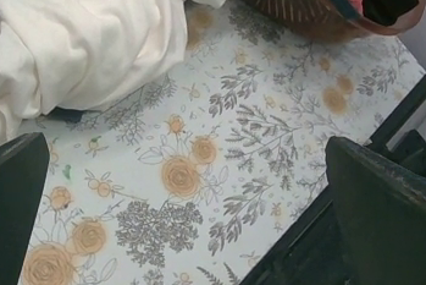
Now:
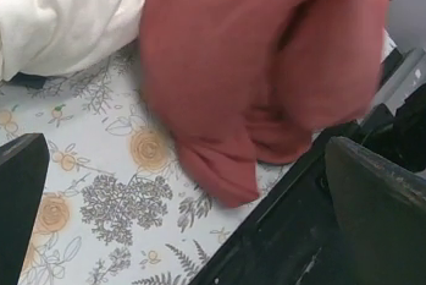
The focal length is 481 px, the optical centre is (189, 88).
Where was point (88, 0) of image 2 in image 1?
[116, 39]
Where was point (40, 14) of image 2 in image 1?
[73, 53]
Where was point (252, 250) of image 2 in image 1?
[282, 274]
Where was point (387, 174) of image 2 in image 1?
on the gripper
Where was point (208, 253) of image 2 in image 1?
[238, 276]
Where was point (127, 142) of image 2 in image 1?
[159, 170]
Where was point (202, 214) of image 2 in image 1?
[231, 238]
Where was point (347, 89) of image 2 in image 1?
moved
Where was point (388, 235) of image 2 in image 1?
on the gripper
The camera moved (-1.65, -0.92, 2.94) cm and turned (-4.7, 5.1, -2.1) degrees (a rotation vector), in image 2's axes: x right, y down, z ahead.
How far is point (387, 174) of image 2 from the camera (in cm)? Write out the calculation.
In image 1: it moves with the camera, so can't triangulate
Depth by eye: about 10.7 cm
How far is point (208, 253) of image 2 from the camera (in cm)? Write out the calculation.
In image 1: (238, 276)
Lens distortion: small
Corrected for the turn = (238, 276) rotated by (4.7, -5.1, 2.1) degrees = (188, 232)
Shift in y = 232 - 253 = -21 px
Pixels from centre = 232 - 88 = 144 px
Depth = (focal length * move down - pixels from centre * move ahead) / shift = (481 * (-0.92) - 144 * 2.94) / (-21) = (-442.52 - 423.36) / (-21) = -865.88 / (-21) = 41.2 cm
